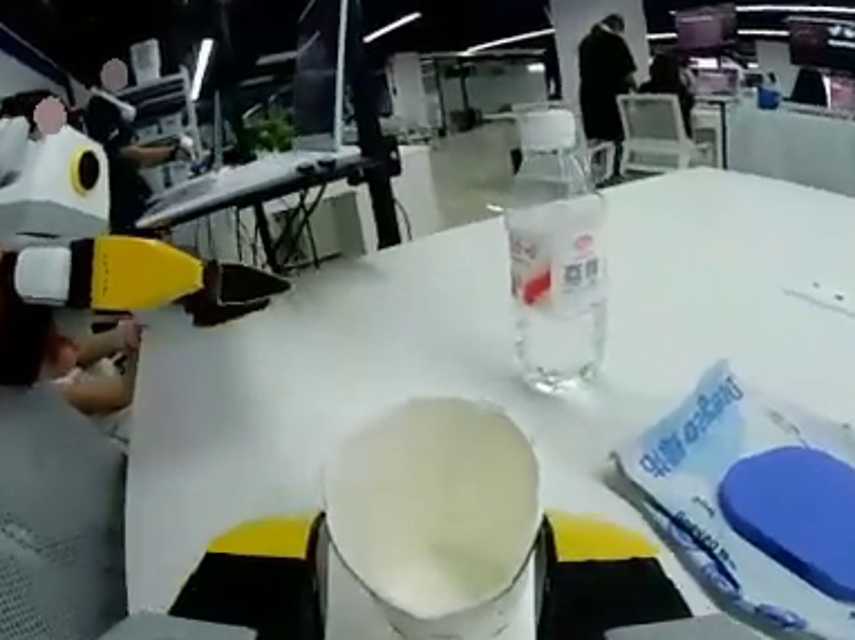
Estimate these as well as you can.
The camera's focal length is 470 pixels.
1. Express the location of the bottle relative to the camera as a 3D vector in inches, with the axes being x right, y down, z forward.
(2.8, -2.1, 9.6)
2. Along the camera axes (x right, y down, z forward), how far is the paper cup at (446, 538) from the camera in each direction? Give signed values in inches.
(0.2, 2.1, 4.0)
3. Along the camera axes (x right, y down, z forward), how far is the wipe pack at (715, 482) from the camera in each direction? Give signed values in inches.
(5.7, 3.4, 7.7)
